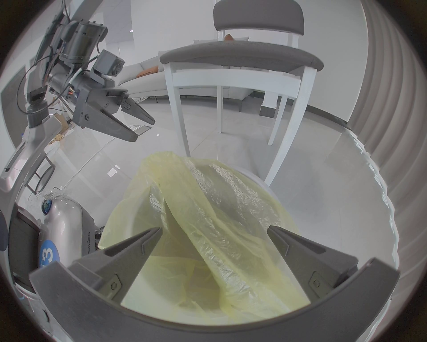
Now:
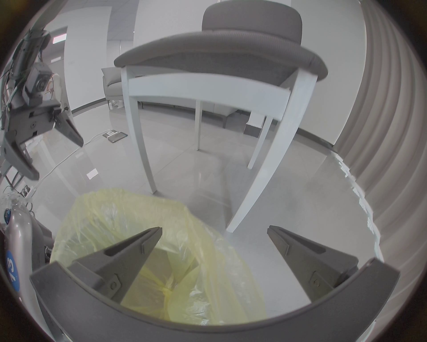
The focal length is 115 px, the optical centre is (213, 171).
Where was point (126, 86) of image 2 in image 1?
[170, 78]
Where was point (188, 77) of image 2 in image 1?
[230, 71]
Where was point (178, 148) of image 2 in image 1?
[203, 133]
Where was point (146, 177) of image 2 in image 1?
[185, 155]
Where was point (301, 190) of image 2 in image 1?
[318, 163]
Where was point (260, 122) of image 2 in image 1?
[275, 103]
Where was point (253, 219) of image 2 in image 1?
[278, 185]
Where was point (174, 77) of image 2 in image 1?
[219, 71]
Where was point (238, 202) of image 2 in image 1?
[263, 173]
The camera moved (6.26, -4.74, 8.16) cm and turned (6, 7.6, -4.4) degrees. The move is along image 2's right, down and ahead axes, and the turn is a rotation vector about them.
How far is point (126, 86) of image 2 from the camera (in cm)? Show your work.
In image 1: (170, 78)
Lens distortion: too large to triangulate
Estimated depth: about 18.4 cm
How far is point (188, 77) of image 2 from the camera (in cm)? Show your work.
In image 1: (230, 71)
Lens distortion: too large to triangulate
Estimated depth: about 14.2 cm
